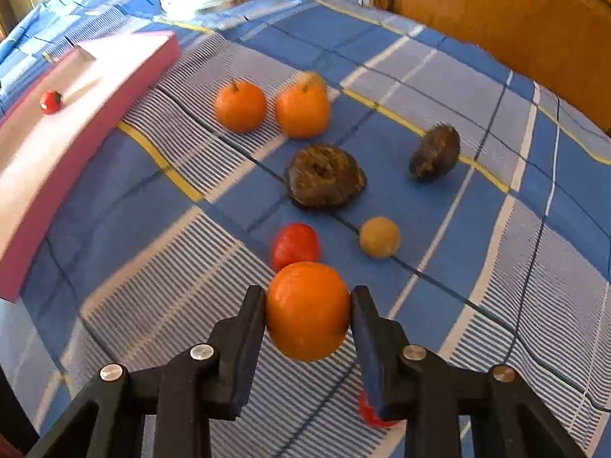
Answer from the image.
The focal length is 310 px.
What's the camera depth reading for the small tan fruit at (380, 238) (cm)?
16.5
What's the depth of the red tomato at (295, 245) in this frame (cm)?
15.8
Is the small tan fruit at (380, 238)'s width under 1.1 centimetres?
No
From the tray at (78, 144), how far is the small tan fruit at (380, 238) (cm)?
22.9
